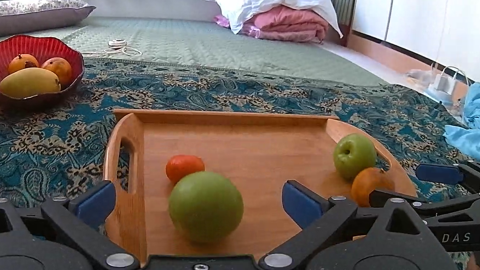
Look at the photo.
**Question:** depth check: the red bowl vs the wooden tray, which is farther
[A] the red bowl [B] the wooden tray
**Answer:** [A] the red bowl

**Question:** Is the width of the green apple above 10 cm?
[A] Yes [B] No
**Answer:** [B] No

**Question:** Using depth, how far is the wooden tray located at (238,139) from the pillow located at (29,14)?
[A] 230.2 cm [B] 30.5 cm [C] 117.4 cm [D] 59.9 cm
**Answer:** [C] 117.4 cm

